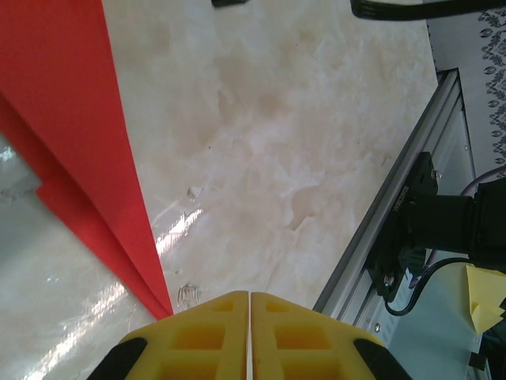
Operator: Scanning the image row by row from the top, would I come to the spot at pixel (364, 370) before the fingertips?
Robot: no
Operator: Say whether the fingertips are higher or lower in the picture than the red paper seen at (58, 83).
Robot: lower
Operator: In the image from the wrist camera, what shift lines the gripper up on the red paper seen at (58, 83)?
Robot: left by 7.8 cm and up by 5.7 cm
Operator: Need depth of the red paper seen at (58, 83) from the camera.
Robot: approx. 12.5 cm
